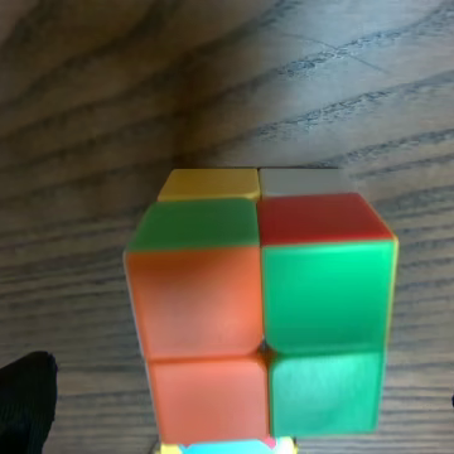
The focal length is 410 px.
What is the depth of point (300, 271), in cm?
7.4
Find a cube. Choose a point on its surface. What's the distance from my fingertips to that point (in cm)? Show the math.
Where the fingertips would meet: pixel (253, 373), depth ≈ 9.5 cm
Cube: pixel (211, 392), depth ≈ 8.4 cm
Ahead = object depth - fingertip depth = 8.4 - 9.5 = -1.1 cm
Right of the fingertips ≈ -0.9 cm
Down from the fingertips ≈ 0.0 cm
Straight-line distance = sqrt(ahead^2 + right^2 + down^2) = sqrt((-1.1)^2 + (-0.9)^2 + 0.0^2) = 1.4 cm
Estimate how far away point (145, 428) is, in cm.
15.7
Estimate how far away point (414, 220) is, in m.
0.13
